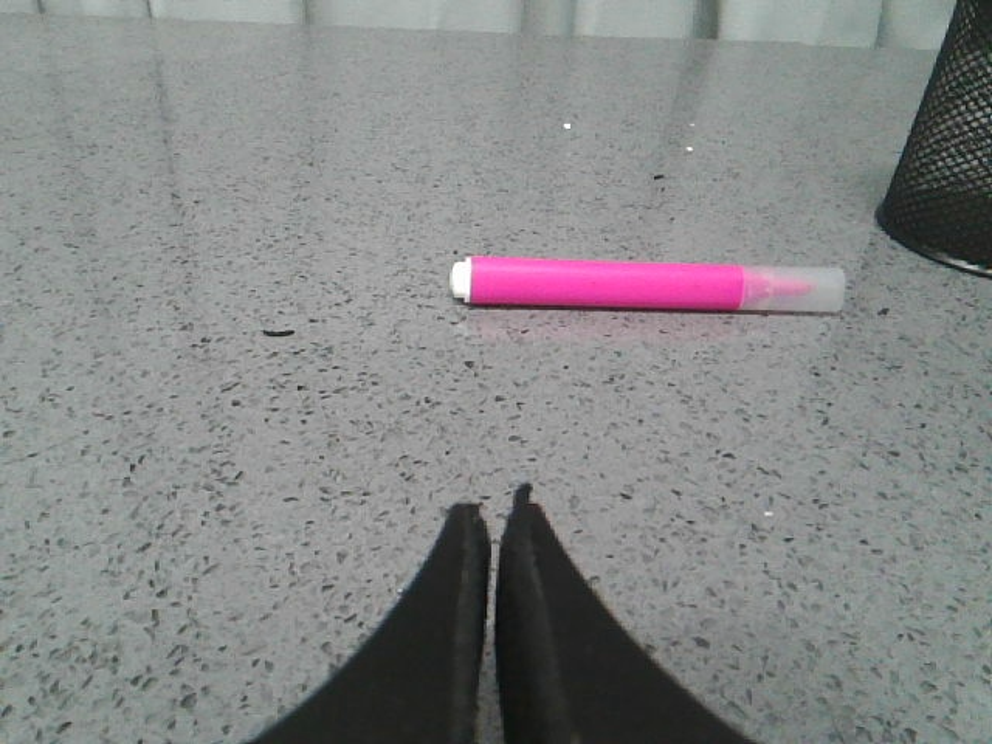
**Question:** How far does the pen at x=650, y=285 lie from the point of view of this shot? In cm, please.
**Answer:** ~25.3 cm.

**Question:** Any idea how wide the pen at x=650, y=285 is? In cm, please.
**Answer:** ~1.5 cm.

**Question:** How long is the pen at x=650, y=285? In cm, please.
**Answer:** ~13.4 cm.

**Question:** What's the z-distance of the bin at x=946, y=140 from the camera? In cm, please.
**Answer:** ~30.0 cm.

